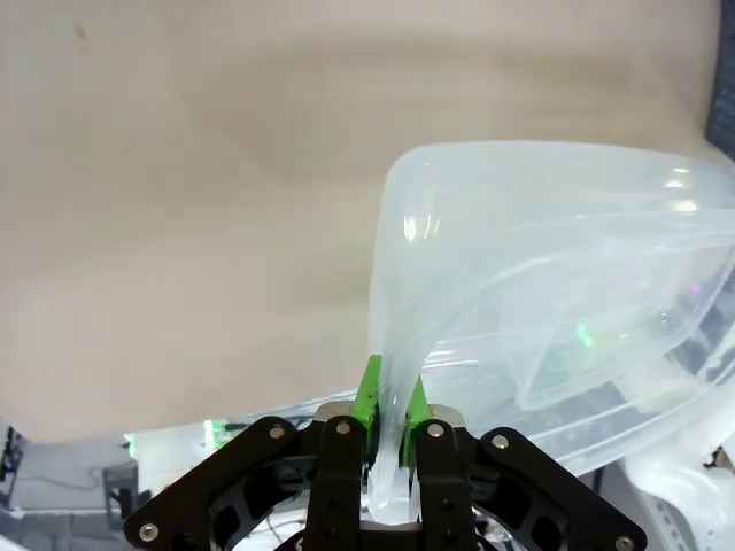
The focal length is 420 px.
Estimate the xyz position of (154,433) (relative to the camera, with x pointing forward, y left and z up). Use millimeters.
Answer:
(542, 320, -228)

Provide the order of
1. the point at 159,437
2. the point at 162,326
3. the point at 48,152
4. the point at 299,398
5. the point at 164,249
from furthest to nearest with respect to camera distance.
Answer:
the point at 159,437 > the point at 299,398 > the point at 162,326 > the point at 164,249 > the point at 48,152

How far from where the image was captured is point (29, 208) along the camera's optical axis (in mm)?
238

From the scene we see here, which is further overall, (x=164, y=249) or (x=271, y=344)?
(x=271, y=344)

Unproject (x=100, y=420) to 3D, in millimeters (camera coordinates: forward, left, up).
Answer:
(410, 322, -168)

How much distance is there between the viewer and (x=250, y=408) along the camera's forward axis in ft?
1.501

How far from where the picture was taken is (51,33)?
17.1 cm

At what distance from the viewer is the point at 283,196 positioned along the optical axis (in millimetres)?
298

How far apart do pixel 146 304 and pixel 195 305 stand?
4.5 centimetres

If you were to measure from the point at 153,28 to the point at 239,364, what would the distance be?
0.315 meters

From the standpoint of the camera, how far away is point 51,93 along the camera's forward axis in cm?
19.5

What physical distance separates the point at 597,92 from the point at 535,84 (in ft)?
0.237

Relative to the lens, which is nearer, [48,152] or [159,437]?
[48,152]

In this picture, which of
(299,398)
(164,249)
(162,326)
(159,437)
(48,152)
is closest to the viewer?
(48,152)

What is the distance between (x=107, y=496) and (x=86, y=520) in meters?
0.560

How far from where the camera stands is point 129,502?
2.233 meters

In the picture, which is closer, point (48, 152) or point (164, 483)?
point (48, 152)

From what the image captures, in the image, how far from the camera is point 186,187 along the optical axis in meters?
0.272

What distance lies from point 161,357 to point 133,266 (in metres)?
0.112

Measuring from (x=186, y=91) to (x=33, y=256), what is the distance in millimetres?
189

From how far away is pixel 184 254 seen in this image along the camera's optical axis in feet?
1.002

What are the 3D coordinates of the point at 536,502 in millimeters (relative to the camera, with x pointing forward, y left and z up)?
(85, -41, -53)

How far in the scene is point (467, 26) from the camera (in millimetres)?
245
